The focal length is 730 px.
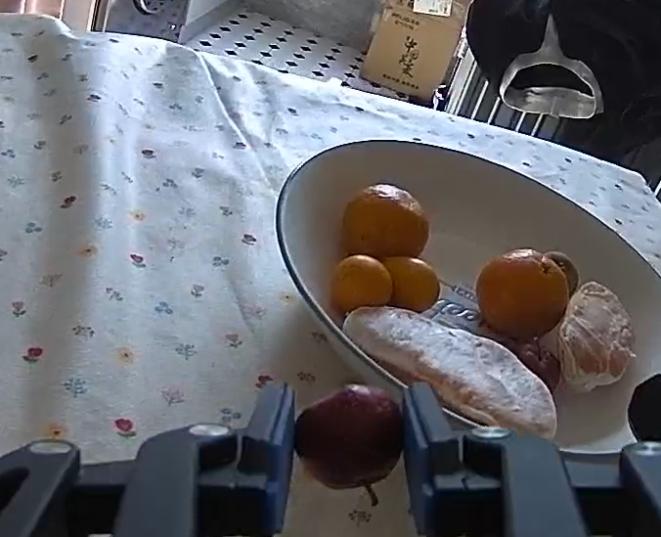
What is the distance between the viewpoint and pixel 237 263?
32.2cm

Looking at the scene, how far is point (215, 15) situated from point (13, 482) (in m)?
2.602

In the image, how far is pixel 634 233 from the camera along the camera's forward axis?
0.482 m

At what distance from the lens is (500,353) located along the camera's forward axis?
28.3cm

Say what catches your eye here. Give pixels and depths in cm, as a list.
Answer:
- dark red fruit [349,433]: 13.3 cm

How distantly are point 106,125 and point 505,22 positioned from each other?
98.9cm

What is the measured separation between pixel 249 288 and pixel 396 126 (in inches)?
8.95

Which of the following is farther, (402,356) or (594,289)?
(594,289)

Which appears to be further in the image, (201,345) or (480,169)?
(480,169)

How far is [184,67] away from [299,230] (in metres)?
0.211

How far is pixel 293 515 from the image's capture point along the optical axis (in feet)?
0.752

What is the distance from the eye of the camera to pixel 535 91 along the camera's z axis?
1210mm

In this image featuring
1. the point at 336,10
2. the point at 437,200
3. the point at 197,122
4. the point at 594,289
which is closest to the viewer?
the point at 594,289

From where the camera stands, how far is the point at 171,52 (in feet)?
1.565

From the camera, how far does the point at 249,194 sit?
36.5 centimetres

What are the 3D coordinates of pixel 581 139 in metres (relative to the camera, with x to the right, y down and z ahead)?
(0.442, -0.225, 1.218)

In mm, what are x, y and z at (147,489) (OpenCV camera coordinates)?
(-23, 27, 85)

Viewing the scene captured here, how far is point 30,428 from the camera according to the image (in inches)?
8.64
